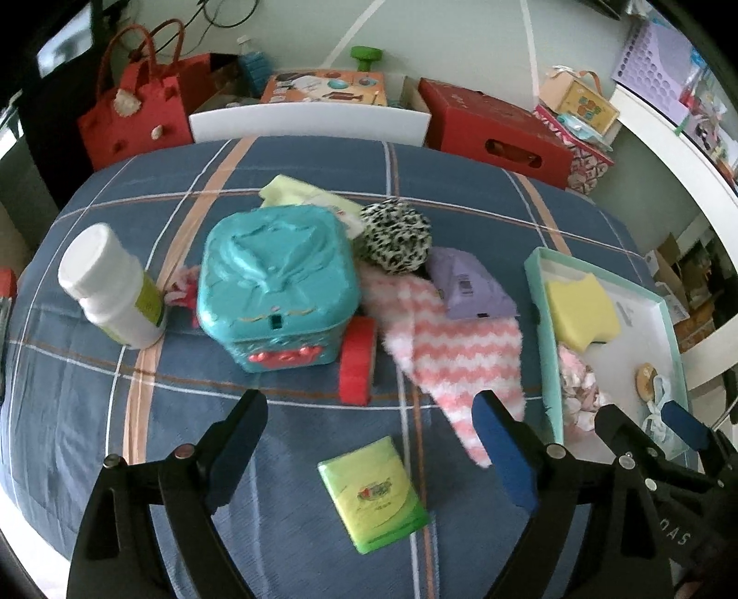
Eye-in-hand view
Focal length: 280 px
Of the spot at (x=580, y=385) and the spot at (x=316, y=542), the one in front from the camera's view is the spot at (x=316, y=542).
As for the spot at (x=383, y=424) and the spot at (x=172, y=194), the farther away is the spot at (x=172, y=194).
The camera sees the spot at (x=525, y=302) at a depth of 9.7 inches.
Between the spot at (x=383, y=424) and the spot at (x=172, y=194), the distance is 13.4 inches.
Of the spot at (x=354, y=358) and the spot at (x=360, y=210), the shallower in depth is the spot at (x=354, y=358).
